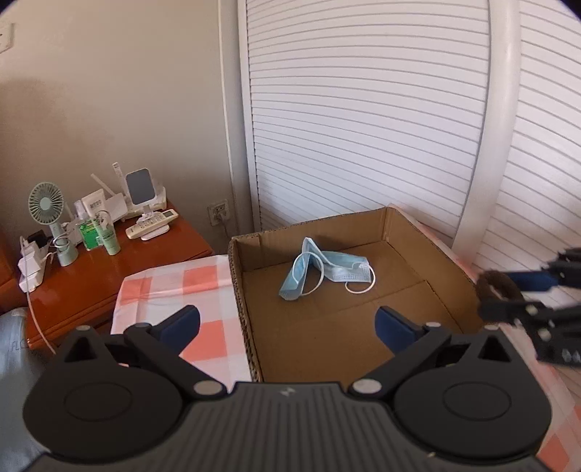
Measured from the camera, the closer of the spot at pixel (407, 191) and the spot at pixel (448, 288) is the spot at pixel (448, 288).
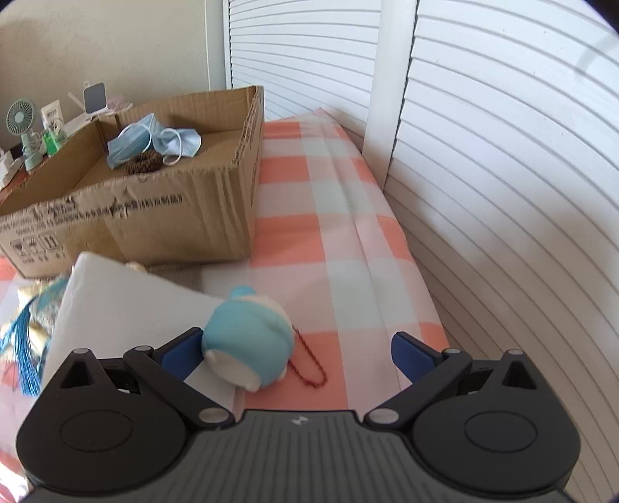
Measured from the camera, the closer of the spot at pixel (307, 293) and the spot at pixel (206, 38) is the spot at pixel (307, 293).
